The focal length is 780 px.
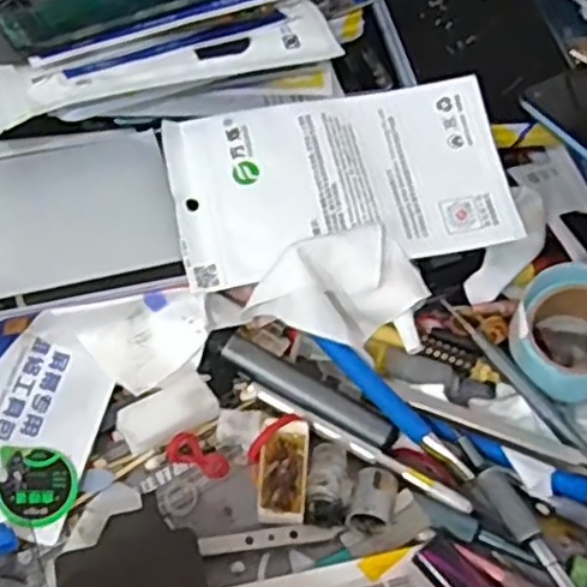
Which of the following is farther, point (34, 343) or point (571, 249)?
point (571, 249)

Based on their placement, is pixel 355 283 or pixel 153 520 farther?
pixel 355 283

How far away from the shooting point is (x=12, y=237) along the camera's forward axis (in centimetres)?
38.7

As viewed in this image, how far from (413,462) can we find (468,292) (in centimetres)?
10.6

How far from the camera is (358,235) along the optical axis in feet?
1.33

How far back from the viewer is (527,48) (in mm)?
514

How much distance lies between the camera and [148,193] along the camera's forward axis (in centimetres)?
41.1

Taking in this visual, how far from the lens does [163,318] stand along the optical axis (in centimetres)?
40.2

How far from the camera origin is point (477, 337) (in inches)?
16.77

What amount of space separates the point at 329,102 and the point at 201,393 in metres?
0.18

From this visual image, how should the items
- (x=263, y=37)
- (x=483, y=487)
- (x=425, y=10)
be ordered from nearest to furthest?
(x=483, y=487)
(x=263, y=37)
(x=425, y=10)

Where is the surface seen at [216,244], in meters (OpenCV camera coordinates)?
(-0.041, -0.026, 0.406)

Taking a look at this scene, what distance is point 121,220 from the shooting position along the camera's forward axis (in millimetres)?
403

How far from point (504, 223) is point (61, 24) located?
263mm

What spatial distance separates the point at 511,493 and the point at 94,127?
0.948ft

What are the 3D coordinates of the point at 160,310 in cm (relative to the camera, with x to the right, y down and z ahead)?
(-7.1, 0.9, 40.3)

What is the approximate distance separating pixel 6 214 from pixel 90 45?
101mm

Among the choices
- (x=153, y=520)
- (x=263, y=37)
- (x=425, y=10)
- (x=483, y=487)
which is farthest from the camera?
(x=425, y=10)

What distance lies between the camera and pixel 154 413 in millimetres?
373

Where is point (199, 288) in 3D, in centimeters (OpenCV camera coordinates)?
(-4.9, -0.2, 40.1)

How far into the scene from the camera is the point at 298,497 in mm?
362

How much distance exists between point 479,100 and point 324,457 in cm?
22.4

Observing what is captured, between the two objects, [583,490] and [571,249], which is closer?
[583,490]
